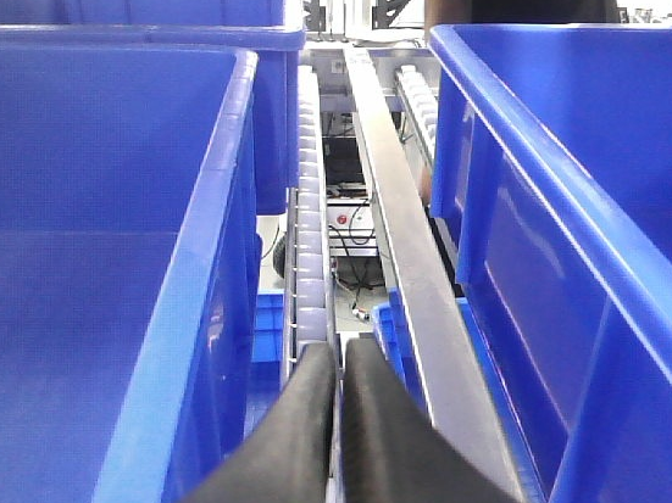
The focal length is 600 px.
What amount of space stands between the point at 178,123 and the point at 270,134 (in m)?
0.083

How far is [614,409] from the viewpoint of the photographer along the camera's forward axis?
0.226m

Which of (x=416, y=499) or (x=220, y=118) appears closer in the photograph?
(x=416, y=499)

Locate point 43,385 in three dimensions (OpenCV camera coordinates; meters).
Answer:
(-0.174, 0.080, 0.366)

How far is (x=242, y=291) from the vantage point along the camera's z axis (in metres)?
0.342

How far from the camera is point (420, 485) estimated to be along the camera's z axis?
0.233 ft

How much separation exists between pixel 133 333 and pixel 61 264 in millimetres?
106

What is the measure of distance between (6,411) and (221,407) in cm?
15.3

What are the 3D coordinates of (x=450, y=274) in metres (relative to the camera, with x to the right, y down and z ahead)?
(0.093, 0.019, 0.489)

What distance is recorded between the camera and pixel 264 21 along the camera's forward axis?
2.928 feet

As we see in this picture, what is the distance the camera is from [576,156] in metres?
0.527

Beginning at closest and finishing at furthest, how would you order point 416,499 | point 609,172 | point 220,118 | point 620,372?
point 416,499, point 620,372, point 220,118, point 609,172

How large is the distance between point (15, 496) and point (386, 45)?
0.883 metres

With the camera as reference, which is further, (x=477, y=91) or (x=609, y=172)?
(x=609, y=172)

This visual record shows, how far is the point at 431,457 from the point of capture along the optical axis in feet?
0.255

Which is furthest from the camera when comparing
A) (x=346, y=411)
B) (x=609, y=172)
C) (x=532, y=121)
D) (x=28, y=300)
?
(x=609, y=172)

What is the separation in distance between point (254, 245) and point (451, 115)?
181 mm

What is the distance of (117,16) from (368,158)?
20.25 inches

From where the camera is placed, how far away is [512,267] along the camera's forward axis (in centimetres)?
36.0

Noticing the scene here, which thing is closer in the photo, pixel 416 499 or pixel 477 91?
pixel 416 499

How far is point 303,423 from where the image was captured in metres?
0.085

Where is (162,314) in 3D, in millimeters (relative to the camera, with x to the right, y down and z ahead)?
(-54, 20, 188)

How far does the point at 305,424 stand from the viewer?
85mm
